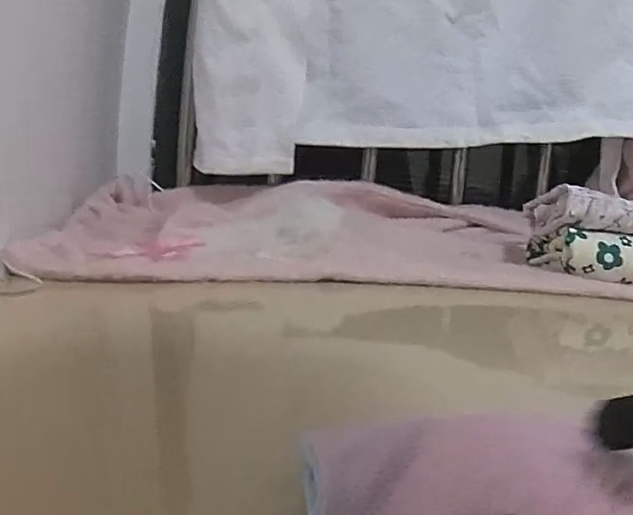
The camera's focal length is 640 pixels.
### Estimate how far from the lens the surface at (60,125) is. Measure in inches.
Approximately 29.1 inches.

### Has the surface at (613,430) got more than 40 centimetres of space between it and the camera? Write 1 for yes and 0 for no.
0

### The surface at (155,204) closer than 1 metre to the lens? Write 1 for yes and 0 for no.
1

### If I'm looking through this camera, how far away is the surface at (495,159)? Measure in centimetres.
Roughly 93.1 centimetres from the viewpoint.

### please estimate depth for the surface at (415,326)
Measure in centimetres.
44.3 centimetres or so.

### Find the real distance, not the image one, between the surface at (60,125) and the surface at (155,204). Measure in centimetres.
About 17.0 centimetres.

